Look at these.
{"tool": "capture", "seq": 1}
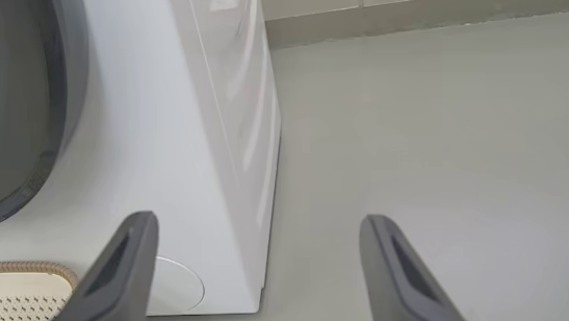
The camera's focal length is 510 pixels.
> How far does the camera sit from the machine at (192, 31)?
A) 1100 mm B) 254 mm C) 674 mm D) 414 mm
D) 414 mm
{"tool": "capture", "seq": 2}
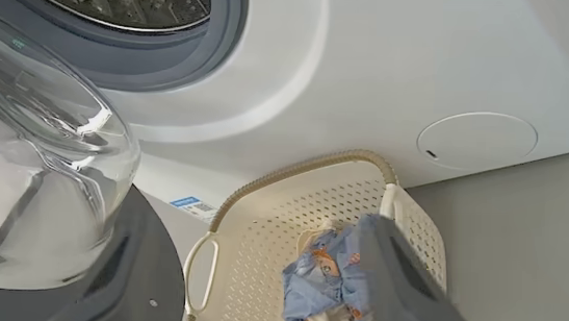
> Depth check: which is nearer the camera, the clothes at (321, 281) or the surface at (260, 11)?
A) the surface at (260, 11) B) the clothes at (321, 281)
A) the surface at (260, 11)
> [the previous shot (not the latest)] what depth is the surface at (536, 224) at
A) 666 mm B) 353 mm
A) 666 mm
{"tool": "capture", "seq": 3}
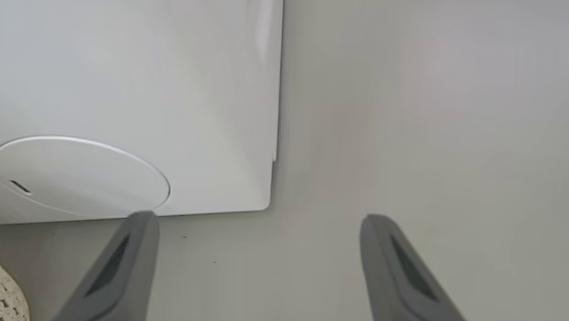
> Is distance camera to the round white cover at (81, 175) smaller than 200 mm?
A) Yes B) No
B) No
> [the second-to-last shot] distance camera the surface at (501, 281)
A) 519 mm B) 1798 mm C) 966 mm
A) 519 mm
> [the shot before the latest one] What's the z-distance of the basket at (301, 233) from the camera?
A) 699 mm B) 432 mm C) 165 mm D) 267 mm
A) 699 mm
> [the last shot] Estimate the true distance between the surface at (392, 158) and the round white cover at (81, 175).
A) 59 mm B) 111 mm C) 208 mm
C) 208 mm
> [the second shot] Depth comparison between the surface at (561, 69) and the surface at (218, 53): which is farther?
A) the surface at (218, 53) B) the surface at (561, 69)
A) the surface at (218, 53)
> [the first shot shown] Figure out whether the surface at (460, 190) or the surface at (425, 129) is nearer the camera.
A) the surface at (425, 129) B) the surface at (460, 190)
B) the surface at (460, 190)
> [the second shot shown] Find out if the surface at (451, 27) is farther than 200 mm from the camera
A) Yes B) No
A) Yes
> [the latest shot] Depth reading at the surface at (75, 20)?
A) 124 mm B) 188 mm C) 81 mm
B) 188 mm
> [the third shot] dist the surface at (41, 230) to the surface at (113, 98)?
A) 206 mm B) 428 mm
A) 206 mm
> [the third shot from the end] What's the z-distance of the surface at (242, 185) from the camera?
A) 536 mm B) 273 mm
A) 536 mm
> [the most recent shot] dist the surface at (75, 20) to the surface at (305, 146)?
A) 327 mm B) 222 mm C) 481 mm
B) 222 mm
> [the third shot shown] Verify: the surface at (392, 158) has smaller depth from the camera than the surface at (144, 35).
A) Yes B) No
B) No
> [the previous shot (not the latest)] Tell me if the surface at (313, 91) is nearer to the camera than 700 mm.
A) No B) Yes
B) Yes
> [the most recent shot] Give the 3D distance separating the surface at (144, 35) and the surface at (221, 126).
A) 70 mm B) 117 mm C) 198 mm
A) 70 mm
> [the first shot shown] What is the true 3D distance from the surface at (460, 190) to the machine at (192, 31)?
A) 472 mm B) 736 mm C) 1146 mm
A) 472 mm
